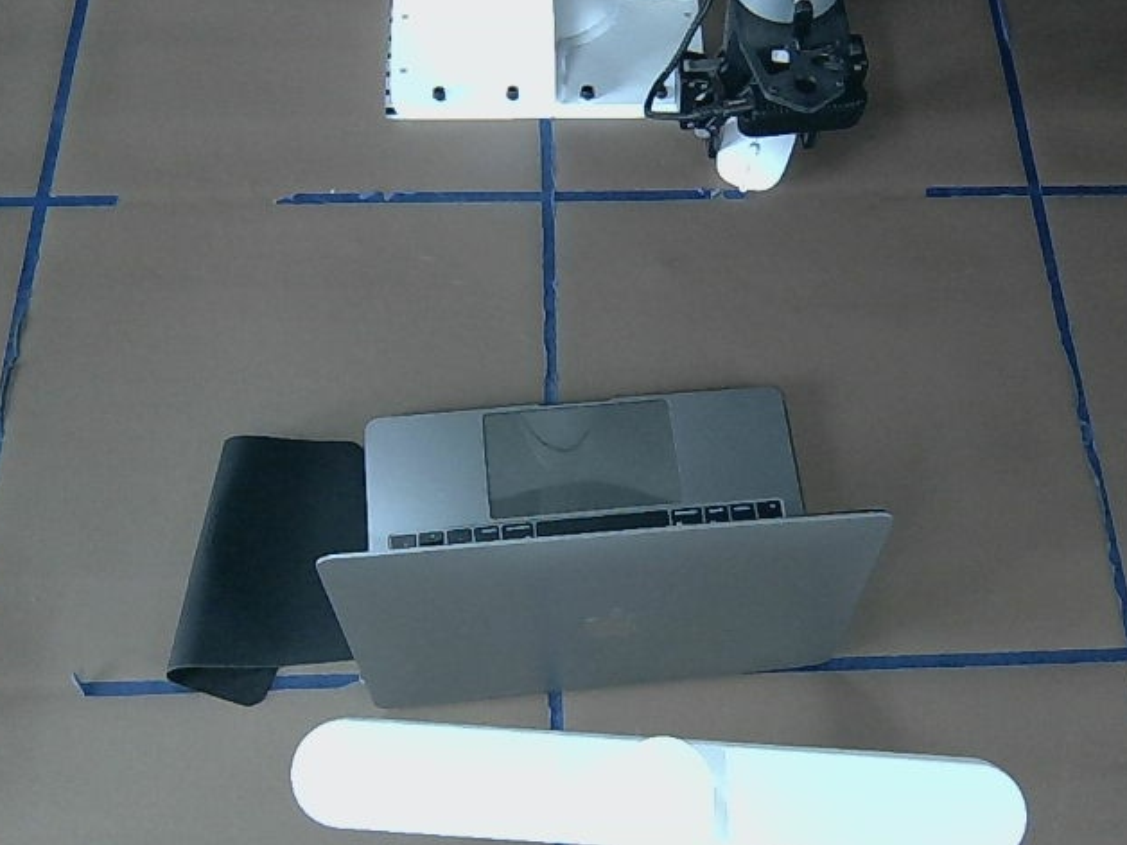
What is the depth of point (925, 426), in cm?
92.4
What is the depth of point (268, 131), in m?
1.014
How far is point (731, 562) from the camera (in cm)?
67.7
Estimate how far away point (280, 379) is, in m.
0.919
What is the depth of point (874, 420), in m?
0.926
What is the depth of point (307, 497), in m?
0.873
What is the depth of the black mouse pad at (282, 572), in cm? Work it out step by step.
True size ≈ 19.8 cm
Edge pixels: (248, 708), (316, 436)
Size in the image = √((316 − 248)² + (708 − 436)²) = 280 px
Focal length ≈ 1240 px
Depth = focal length × true size ÷ size in the image = 1240 × 19.8 ÷ 280 = 87.7 cm
